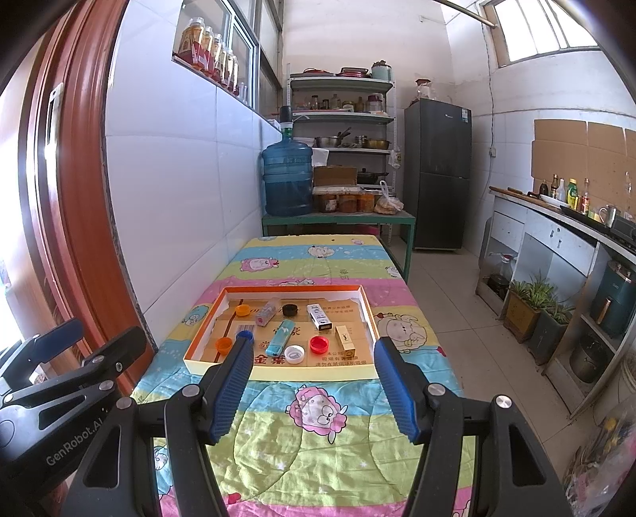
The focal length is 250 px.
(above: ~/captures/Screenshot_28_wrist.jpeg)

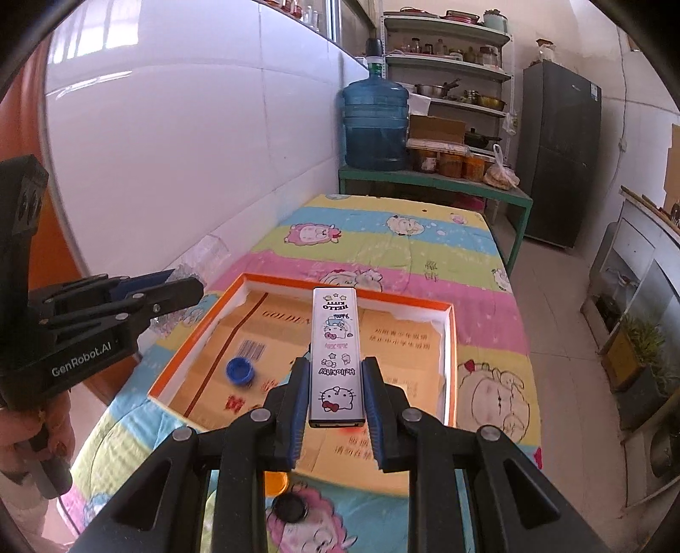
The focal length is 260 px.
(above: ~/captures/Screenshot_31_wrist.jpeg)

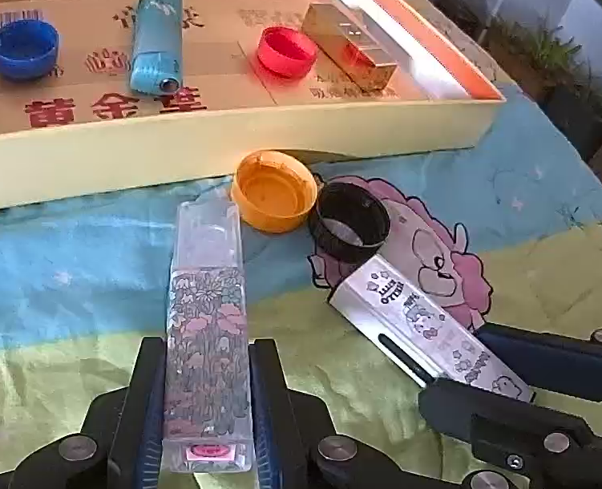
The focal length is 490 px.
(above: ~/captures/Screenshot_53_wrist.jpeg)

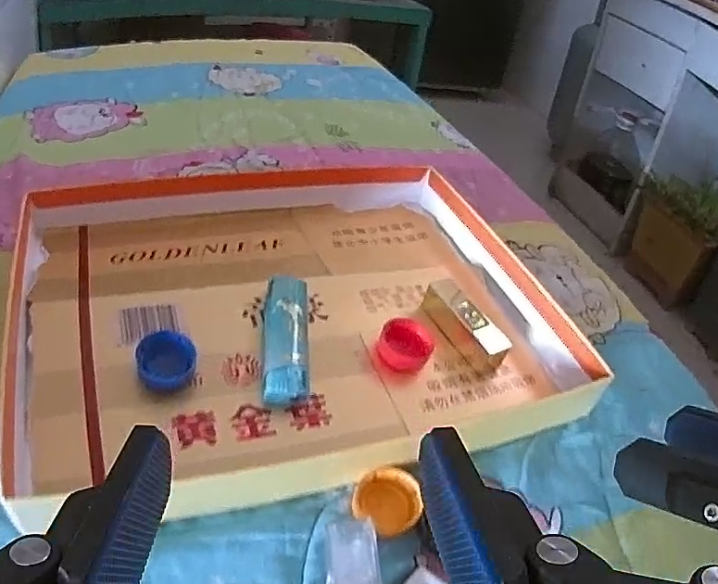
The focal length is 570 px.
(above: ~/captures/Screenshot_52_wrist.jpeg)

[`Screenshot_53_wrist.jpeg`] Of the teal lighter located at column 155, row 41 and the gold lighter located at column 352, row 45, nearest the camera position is the teal lighter.
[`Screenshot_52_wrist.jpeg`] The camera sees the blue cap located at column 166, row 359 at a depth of 0.9 feet.
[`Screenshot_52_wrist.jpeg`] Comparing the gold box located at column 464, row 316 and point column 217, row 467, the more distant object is the gold box located at column 464, row 316.
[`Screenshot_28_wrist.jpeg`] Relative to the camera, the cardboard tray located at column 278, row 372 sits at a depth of 1.0 feet.
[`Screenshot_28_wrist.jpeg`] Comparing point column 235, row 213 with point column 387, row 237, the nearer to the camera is point column 235, row 213.
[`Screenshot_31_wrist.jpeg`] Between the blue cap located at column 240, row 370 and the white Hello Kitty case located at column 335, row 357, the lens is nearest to the white Hello Kitty case.
